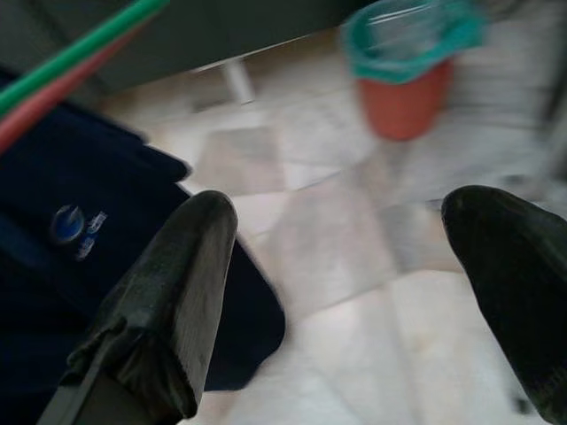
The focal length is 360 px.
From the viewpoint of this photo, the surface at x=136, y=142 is 0.42 m away.
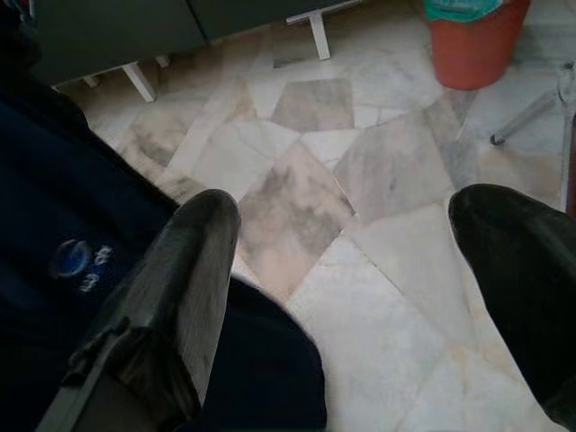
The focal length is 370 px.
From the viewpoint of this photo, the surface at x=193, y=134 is 1.30 m away.
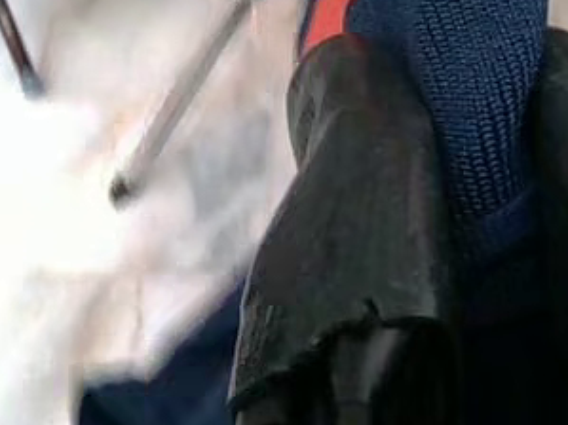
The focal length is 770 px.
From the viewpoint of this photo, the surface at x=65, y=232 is 1.03 m away.
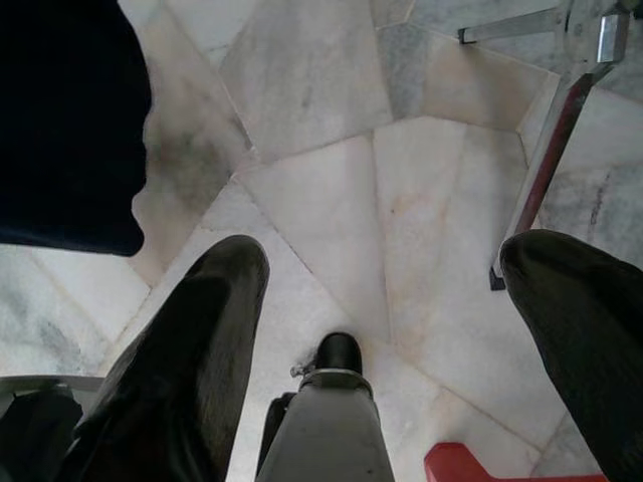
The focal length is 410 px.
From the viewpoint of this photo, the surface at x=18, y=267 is 0.71 m away.
